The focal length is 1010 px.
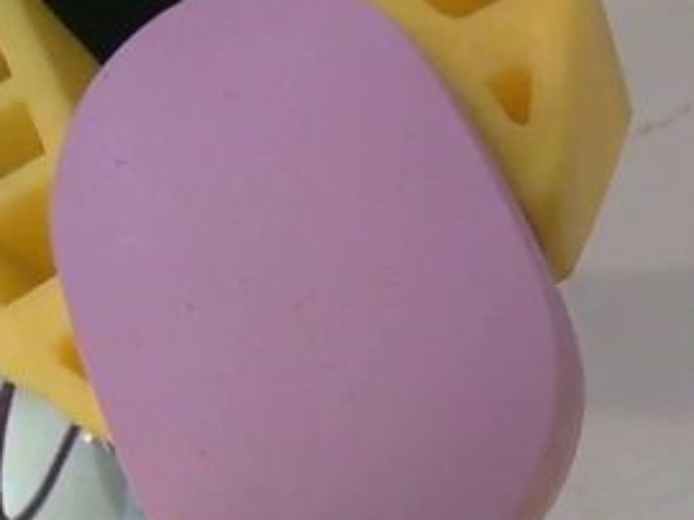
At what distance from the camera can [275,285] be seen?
8.6cm

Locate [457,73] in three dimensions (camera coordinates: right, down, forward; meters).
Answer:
(0.011, -0.019, 0.099)

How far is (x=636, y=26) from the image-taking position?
0.59 metres

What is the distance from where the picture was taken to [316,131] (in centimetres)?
8.9

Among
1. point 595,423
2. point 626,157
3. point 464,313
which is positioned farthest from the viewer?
point 626,157

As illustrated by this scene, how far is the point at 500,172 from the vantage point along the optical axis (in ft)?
0.29

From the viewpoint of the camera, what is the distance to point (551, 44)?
0.318ft

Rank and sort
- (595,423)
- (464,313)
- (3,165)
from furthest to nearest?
(595,423)
(3,165)
(464,313)

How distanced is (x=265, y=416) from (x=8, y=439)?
58.9 centimetres

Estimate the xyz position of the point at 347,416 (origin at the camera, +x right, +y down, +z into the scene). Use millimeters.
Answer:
(0, 13, 82)

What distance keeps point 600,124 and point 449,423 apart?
0.04 m

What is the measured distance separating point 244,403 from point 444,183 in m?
0.02

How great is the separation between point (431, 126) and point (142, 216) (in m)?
0.03

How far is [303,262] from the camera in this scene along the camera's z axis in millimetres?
86

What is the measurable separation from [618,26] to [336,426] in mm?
563

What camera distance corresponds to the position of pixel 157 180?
92 millimetres

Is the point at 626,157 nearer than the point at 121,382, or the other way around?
the point at 121,382

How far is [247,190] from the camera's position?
0.292ft

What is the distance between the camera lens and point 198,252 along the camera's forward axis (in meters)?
0.09

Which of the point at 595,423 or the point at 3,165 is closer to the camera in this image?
the point at 3,165

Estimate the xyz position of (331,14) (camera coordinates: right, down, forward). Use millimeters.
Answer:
(-1, -22, 92)
